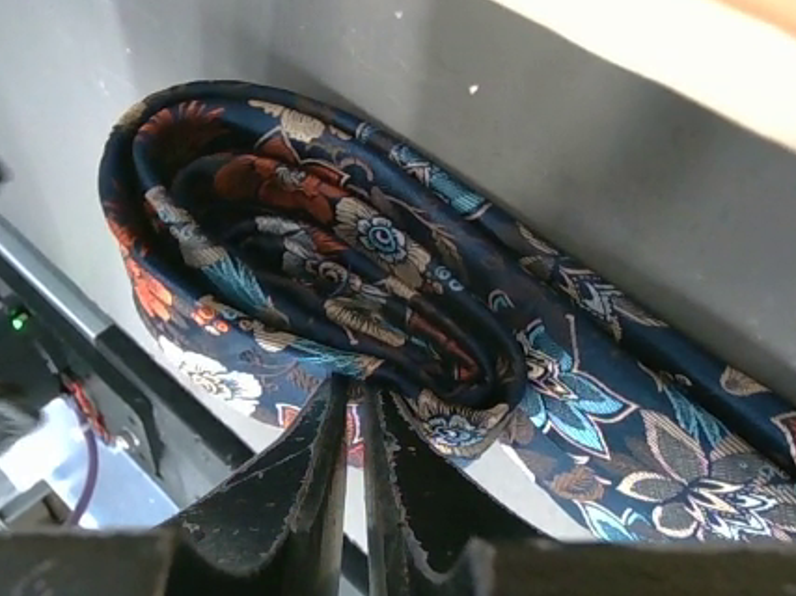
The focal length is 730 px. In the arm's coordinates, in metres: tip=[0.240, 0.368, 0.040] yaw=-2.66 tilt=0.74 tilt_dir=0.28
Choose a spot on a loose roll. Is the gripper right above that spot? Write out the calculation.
Loose roll: pixel (317, 261)
Where the gripper would land: (440, 320)
Gap right in the picture ≈ -0.016 m
Gap up in the picture ≈ 0.021 m
Picture right, in the arm's axes = (cos(yaw), sin(yaw)) = (cos(-2.66), sin(-2.66)) = (-0.886, -0.463)
Picture up, in the arm's axes = (-sin(yaw), cos(yaw)) = (0.463, -0.886)
Move = gap right × picture right + gap up × picture up = -0.016 × (-0.886, -0.463) + 0.021 × (0.463, -0.886) = (0.024, -0.011) m
New position = tip + move = (0.240, 0.368) + (0.024, -0.011) = (0.264, 0.357) m
Length of the move = √(0.024² + (-0.011)²) = 0.026 m
Lined up (within 0.02 m)? 0.026 ≥ 0.02, so no
